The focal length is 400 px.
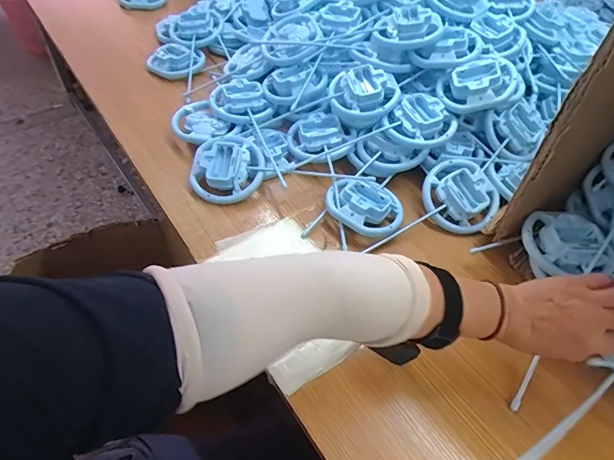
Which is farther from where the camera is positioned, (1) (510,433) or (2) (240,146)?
(2) (240,146)

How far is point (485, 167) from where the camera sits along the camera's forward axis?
58.4 centimetres

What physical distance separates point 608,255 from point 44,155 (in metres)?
2.208

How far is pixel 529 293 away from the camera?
378mm

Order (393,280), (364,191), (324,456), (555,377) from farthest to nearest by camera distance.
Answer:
(364,191) → (555,377) → (324,456) → (393,280)

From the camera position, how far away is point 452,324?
353 mm

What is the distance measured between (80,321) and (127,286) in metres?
0.032

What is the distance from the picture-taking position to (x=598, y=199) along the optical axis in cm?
52.2

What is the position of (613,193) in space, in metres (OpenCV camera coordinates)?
(0.395, -0.046, 0.514)

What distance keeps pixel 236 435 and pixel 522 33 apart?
73.7cm

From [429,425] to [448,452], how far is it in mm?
27

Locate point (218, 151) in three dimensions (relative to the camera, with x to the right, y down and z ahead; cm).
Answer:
(-12.7, -11.3, 57.5)

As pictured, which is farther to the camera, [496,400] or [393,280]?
[496,400]

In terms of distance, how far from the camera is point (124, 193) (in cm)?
178.1

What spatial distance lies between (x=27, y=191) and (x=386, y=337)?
1.953 metres

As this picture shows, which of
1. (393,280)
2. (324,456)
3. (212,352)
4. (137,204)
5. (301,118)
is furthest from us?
(137,204)

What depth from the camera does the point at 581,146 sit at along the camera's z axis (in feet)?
1.406

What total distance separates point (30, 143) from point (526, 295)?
7.897 ft

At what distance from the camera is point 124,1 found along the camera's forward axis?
109.4 centimetres

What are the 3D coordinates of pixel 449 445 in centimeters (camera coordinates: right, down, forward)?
(13.5, 20.3, 37.6)

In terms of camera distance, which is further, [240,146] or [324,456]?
[240,146]

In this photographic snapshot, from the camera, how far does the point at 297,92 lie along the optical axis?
0.643 m

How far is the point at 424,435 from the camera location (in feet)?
1.235
